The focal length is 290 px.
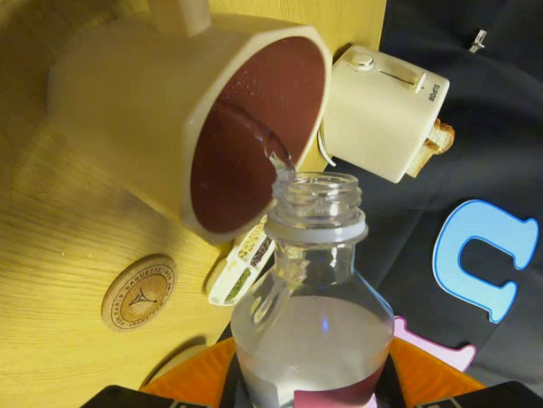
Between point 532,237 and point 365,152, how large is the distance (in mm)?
578

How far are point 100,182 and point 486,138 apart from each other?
87.3cm

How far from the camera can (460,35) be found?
0.666 m

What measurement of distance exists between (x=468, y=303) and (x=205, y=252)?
2.038 ft

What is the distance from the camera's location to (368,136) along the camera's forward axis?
389mm

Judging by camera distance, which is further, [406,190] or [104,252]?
[406,190]

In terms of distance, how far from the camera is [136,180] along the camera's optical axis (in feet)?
0.242

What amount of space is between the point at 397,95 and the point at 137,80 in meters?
0.334

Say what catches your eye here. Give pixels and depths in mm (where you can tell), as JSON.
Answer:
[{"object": "cream cup", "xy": [184, 122], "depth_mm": 57}, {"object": "cream toaster", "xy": [383, 112], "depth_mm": 327}, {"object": "small white packet", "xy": [242, 264], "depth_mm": 382}, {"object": "round wooden coaster", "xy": [139, 292], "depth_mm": 228}, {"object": "clear plastic bottle", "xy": [313, 326]}]

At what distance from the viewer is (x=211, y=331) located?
1.394ft

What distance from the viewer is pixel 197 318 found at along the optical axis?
36.4 centimetres

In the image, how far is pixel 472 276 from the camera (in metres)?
0.555

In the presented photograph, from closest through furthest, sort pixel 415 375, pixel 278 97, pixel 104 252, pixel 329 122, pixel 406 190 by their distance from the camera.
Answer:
1. pixel 415 375
2. pixel 278 97
3. pixel 104 252
4. pixel 329 122
5. pixel 406 190

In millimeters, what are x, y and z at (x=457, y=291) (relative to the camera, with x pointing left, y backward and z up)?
(-434, -556, -238)

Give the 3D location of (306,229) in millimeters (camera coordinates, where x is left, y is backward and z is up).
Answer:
(-10, -87, -9)

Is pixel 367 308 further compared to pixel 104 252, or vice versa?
pixel 104 252

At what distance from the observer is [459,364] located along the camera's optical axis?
49.9 centimetres

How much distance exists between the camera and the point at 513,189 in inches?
22.83
